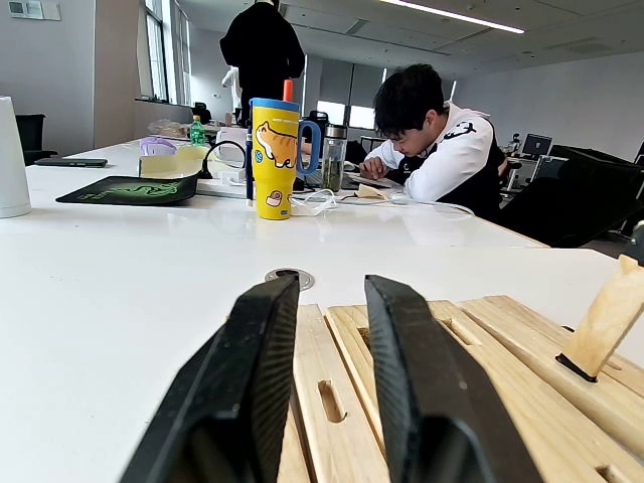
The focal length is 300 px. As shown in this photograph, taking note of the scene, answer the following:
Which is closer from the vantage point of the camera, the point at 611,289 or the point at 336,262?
the point at 611,289

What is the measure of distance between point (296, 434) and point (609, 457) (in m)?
0.171

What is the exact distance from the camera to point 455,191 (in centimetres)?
94.5

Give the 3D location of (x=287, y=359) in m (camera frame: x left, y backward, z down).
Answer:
(0.011, -0.079, 0.025)

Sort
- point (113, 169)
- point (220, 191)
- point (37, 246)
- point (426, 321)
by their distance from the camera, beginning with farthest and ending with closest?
point (113, 169), point (220, 191), point (37, 246), point (426, 321)

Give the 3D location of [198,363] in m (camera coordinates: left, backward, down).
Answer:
(0.026, -0.062, 0.020)

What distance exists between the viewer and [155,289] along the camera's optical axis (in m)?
0.316

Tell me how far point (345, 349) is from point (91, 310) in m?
0.231

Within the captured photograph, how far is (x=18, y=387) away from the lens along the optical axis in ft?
0.629

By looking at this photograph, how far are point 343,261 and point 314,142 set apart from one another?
0.992 feet

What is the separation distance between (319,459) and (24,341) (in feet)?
0.795

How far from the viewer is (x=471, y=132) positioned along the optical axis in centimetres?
92.2

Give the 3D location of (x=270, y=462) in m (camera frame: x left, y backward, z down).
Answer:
(0.012, -0.065, 0.042)

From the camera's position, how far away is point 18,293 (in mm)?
284

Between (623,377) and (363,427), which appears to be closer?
(363,427)

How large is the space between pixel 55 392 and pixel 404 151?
3.520 feet

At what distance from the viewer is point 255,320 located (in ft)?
0.221

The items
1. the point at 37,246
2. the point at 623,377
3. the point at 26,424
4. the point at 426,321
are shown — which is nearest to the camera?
the point at 426,321

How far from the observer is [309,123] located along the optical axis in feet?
1.951

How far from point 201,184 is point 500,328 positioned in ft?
2.248

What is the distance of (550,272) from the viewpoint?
484 mm

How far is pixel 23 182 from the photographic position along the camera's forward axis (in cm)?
47.6
